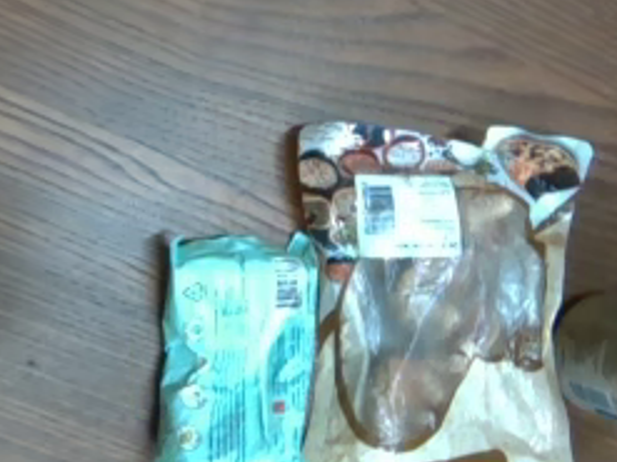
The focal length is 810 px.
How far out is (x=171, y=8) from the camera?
0.39m

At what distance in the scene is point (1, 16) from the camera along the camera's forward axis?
35.4 centimetres

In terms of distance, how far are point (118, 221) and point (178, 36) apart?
0.308 feet

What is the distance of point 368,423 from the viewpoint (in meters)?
0.41

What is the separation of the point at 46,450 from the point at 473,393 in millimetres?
214

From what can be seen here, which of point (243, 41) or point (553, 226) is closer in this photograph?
point (243, 41)

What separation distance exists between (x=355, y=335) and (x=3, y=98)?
0.668ft

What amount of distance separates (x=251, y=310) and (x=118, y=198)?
0.271ft

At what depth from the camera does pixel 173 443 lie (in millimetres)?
370

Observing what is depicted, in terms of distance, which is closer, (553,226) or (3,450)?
(3,450)

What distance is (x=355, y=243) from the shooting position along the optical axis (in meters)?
0.40

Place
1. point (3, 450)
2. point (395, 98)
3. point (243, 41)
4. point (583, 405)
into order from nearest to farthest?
point (3, 450)
point (243, 41)
point (395, 98)
point (583, 405)

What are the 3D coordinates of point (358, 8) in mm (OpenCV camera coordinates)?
(23, -113, 426)

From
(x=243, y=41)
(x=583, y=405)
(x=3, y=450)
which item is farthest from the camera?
(x=583, y=405)

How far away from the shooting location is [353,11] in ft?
1.40

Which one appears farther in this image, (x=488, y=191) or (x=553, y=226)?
(x=553, y=226)

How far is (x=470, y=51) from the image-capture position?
1.488 ft

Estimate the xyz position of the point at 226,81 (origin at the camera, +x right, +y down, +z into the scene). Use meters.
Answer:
(-0.041, -0.074, 0.400)

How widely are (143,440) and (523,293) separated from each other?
0.20m

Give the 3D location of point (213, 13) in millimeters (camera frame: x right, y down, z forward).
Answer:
(-47, -106, 396)

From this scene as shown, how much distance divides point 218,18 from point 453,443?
239 mm

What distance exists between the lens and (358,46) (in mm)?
427

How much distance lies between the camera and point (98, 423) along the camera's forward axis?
1.258 ft
